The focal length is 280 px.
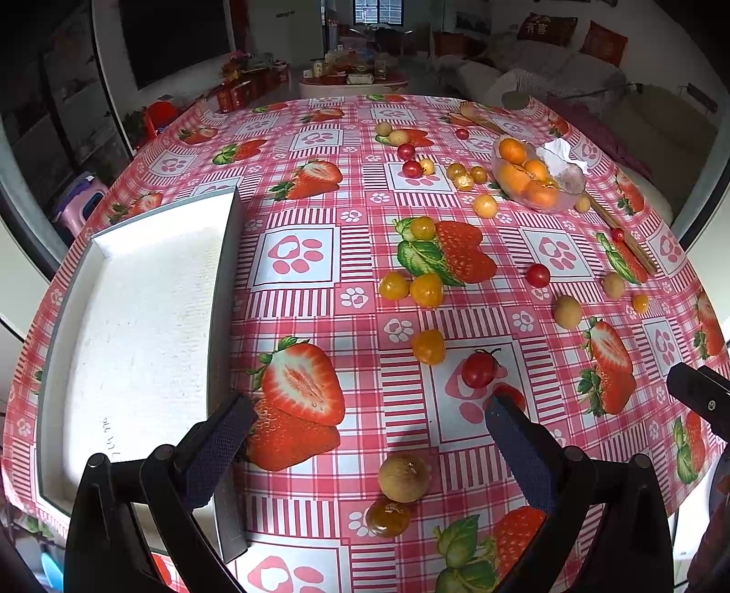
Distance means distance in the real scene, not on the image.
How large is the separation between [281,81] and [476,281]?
4100 millimetres

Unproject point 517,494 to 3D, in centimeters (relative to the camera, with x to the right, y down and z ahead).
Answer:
(9.2, 11.2, 12.8)

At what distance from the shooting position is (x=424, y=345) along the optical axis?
16.8 centimetres

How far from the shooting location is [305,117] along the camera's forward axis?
42.2 cm

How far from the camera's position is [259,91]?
2.33 meters

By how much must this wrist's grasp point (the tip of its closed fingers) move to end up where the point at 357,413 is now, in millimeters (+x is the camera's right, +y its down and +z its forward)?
(-6, 26, 30)

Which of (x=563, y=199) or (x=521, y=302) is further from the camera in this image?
(x=563, y=199)

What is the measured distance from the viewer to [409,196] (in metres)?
0.27

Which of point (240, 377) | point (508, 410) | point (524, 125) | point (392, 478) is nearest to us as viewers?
point (508, 410)

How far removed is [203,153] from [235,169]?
5.30 inches

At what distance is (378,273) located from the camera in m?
0.22

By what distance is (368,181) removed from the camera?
0.945 feet

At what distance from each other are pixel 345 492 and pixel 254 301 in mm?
149

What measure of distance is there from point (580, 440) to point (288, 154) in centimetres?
44.6

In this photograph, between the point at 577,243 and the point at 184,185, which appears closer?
the point at 577,243

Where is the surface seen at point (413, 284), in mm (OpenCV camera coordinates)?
(31, -19, 191)

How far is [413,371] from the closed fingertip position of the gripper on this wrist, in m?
0.05

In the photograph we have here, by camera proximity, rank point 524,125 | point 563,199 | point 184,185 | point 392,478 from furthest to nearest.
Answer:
point 524,125
point 184,185
point 563,199
point 392,478

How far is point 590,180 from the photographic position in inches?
13.06

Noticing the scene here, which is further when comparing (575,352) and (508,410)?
(575,352)

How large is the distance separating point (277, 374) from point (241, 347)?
0.113 feet

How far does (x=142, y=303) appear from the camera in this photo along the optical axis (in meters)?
0.20

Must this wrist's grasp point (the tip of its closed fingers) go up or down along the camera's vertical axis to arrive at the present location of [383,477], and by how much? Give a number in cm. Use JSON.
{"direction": "down", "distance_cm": 4.9}

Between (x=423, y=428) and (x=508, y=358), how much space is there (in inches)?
3.08

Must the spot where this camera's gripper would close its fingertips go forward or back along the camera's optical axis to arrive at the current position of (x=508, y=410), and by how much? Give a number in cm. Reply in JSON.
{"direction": "back", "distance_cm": 4.3}

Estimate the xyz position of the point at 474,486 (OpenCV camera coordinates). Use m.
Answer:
(0.062, 0.103, 0.134)

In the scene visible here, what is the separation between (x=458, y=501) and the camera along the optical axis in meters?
0.13
